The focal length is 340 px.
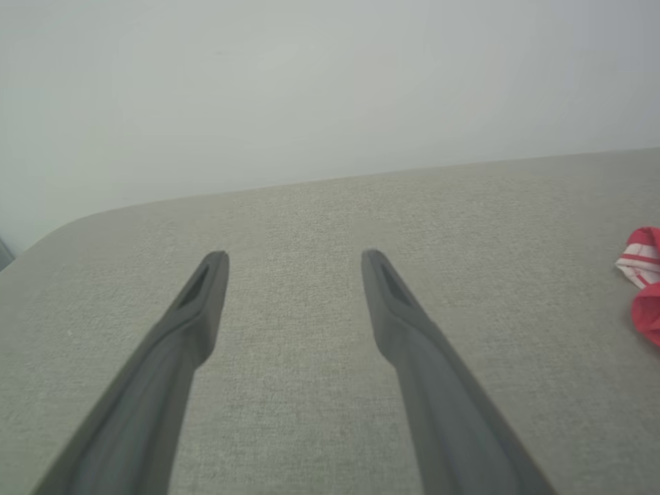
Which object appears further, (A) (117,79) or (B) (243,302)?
(A) (117,79)

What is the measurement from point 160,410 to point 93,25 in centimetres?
67.4

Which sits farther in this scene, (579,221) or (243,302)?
(579,221)

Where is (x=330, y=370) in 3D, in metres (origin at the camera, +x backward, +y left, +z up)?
(-0.209, 0.000, -0.076)

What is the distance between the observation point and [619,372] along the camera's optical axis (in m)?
0.191

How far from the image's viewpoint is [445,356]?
2.73 inches

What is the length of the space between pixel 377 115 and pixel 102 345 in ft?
1.744

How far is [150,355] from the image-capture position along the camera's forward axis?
70mm

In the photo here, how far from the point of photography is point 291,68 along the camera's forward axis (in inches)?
21.28

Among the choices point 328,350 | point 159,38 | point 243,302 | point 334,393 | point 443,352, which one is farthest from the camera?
point 159,38

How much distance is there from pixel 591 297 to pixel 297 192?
31.2 cm

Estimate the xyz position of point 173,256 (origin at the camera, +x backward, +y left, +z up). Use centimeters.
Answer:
(-32.7, 15.7, -0.9)

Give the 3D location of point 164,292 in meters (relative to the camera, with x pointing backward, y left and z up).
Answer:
(-0.281, 0.142, -0.039)

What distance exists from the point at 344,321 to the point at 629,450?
0.522ft

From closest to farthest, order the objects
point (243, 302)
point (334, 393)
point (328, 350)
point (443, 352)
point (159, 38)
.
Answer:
1. point (443, 352)
2. point (334, 393)
3. point (328, 350)
4. point (243, 302)
5. point (159, 38)

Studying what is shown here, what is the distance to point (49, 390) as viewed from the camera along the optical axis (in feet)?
0.699

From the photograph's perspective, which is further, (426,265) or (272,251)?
(272,251)

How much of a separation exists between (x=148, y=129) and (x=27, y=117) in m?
0.231

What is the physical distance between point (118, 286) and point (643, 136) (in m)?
0.884

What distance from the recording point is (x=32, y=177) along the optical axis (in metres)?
0.635

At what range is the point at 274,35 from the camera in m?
0.512

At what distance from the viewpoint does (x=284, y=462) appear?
0.171m

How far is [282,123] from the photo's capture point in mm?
592
